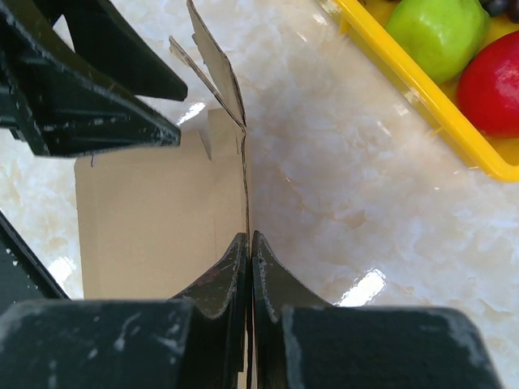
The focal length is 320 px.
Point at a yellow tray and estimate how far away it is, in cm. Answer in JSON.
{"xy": [496, 156], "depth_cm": 21.9}
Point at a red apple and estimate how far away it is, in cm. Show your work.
Pixel: (489, 83)
Endpoints: (488, 45), (488, 134)
Size in pixels = 134 − 45 = 89 px
True size ≈ 6.5 cm
Distance = focal length × true size / size in pixels = 320 × 6.5 / 89 = 23.4 cm
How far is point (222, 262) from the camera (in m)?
0.106
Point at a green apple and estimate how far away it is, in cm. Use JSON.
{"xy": [442, 32], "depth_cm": 22.7}
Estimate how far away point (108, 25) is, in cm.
20.6
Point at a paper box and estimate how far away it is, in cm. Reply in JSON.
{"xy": [163, 211], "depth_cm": 31.0}
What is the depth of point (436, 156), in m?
0.285
